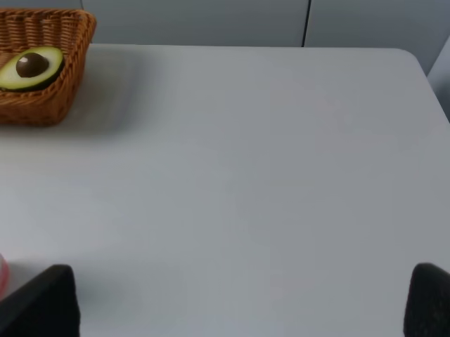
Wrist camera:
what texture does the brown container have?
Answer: woven, wicker-like
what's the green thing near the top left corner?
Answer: a halved avocado with its pit
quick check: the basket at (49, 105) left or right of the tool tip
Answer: Left, no doubt.
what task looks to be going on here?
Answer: unclear, gripper is open and empty over a table
